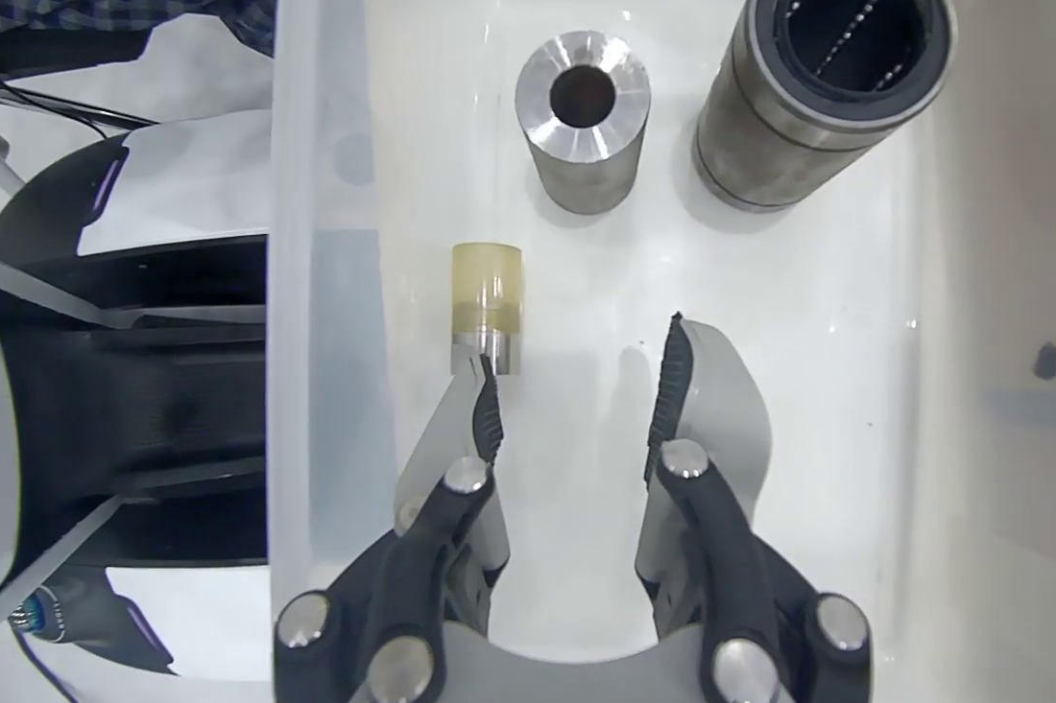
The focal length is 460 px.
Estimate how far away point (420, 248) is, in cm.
17.7
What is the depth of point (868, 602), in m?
0.172
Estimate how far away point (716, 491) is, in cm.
8.2
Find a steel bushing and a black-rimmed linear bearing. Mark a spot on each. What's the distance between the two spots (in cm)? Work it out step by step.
Steel bushing: pixel (581, 120), depth ≈ 13.5 cm
Black-rimmed linear bearing: pixel (825, 64), depth ≈ 13.4 cm
Offset in the image plane ≈ 7.7 cm
Depth offset = 13.5 − 13.4 = 0.1 cm
Straight-line distance = √(offset in the image plane² + depth offset²) = √(7.7² + 0.1²) = 7.7 cm
